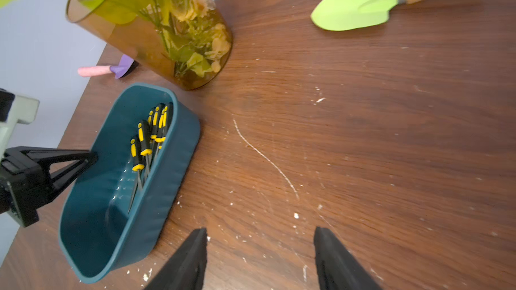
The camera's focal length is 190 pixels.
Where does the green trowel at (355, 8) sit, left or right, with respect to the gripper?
Right.

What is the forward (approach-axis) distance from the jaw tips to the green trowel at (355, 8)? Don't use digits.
Two hundred thirty-eight millimetres.

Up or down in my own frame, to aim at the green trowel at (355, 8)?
Up.

